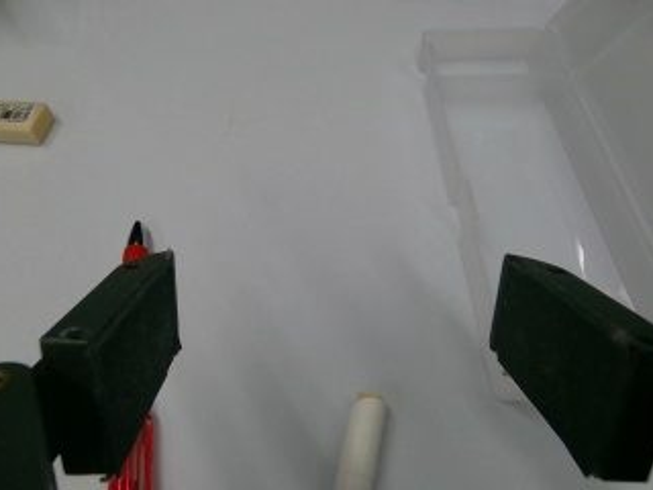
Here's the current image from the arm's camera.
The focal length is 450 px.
Which one is more in the foreground, point 329,411 or point 392,199?
=> point 329,411
From the camera's point of view, which is nearer: point 645,80 or point 241,466?
=> point 241,466
Tell me how far into the scene point 464,154 sits, measured from the camera.
=> 0.243 m
For my depth test, please say which of point 74,350 and point 74,50 is the farther object.
=> point 74,50
What's the as-the-crow-flies distance from point 645,80 to point 464,154?
=> 0.093 m
Distance from point 241,466 to point 392,199?
=> 0.139 m
